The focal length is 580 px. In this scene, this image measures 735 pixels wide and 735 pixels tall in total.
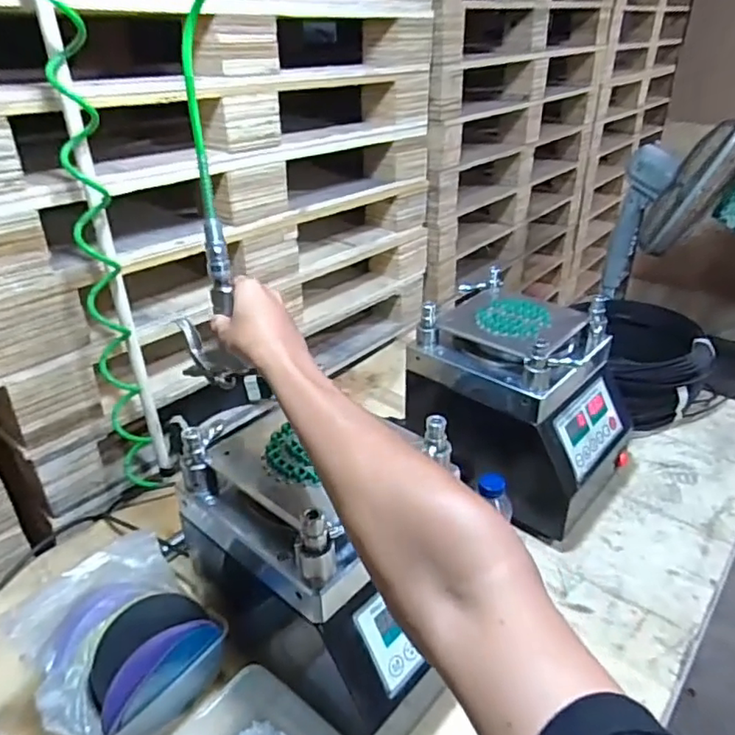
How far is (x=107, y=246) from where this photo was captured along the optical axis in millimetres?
825

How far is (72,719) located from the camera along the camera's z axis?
552 mm

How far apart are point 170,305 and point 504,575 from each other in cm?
88.2

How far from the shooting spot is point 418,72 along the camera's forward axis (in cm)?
133.5

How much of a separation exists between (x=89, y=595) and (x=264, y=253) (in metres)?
0.700

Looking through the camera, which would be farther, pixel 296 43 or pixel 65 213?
pixel 296 43

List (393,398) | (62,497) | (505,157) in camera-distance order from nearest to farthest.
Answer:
1. (62,497)
2. (393,398)
3. (505,157)

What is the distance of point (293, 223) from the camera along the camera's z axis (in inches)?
46.31

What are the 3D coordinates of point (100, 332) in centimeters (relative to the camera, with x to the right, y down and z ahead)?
(-42.6, -5.6, 93.1)

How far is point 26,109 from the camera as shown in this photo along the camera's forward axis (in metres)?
0.765

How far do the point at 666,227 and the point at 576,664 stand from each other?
1.962 m

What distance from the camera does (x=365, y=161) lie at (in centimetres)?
140.6

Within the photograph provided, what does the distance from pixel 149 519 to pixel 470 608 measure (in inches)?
27.89

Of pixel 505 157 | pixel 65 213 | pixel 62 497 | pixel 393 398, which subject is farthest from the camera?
pixel 505 157

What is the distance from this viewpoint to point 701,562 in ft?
2.677

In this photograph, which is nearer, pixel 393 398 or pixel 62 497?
pixel 62 497

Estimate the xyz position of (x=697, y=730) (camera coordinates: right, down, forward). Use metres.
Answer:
(0.816, 0.897, 1.443)

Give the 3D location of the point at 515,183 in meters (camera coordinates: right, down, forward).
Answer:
(0.476, -0.592, 1.880)

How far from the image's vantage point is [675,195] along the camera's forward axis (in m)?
1.850

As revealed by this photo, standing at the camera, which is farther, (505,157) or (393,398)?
(505,157)

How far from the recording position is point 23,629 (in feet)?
1.918

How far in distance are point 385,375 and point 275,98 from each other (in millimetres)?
572

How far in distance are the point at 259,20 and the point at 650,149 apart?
139.9 cm
